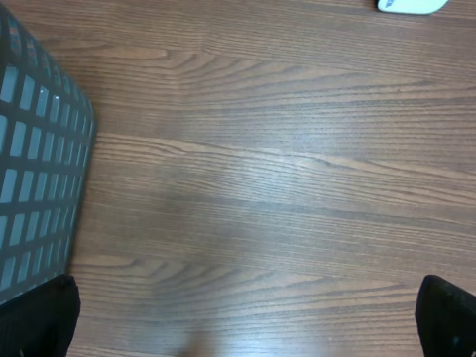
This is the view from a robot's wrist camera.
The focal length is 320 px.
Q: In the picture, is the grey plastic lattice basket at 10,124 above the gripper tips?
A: yes
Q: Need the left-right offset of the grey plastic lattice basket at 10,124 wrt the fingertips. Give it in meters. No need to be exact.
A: left by 0.17
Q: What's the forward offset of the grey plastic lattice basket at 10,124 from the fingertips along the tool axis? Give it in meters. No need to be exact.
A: 0.15
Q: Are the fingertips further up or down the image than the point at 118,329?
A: up
